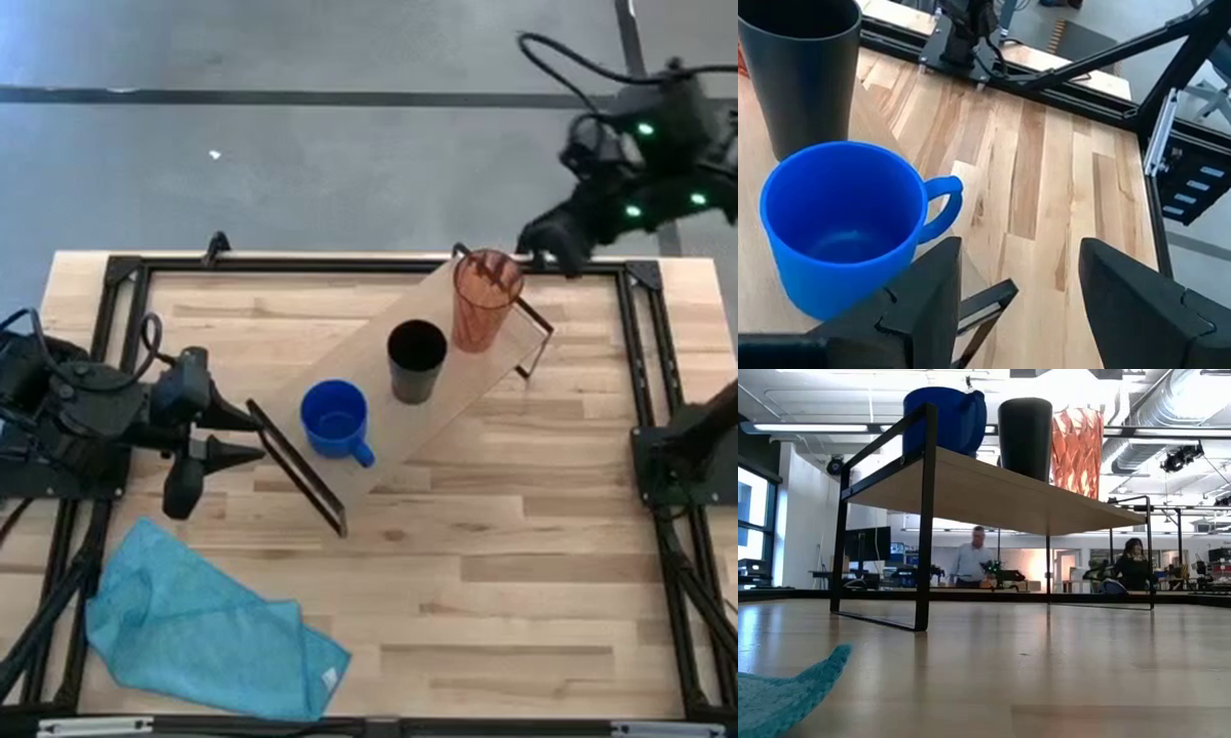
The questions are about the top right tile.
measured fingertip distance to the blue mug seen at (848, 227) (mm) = 204
